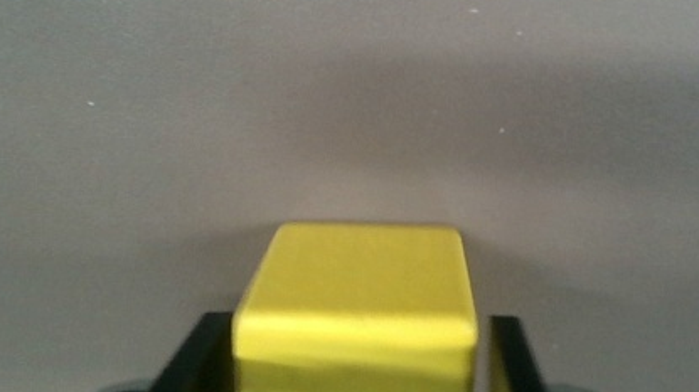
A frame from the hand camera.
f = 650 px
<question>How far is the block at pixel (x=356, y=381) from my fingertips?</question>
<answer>I estimate 0.032 metres.</answer>
